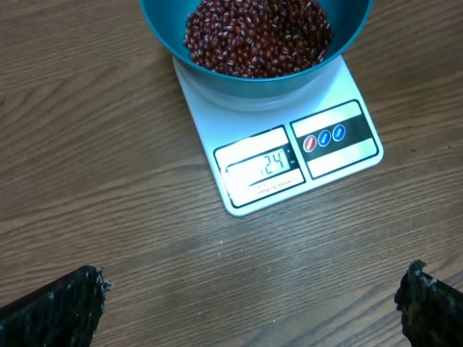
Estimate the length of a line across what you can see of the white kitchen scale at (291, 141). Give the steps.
Real size ~ 14.9 cm
Opposite edges: (202, 140), (354, 83)
Apparent size = sqrt((354 - 202)**2 + (140 - 83)**2) = 162 px
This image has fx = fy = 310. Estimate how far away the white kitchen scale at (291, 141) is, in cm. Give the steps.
Depth = focal length * real size / apparent size = 310 * 14.9 / 162 = 28.5 cm
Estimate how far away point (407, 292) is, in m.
0.097
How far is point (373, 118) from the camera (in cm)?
30.7
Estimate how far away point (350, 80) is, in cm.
29.1
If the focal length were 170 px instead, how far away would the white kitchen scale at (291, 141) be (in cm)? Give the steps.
Depth = focal length * real size / apparent size = 170 * 14.9 / 162 = 15.6 cm
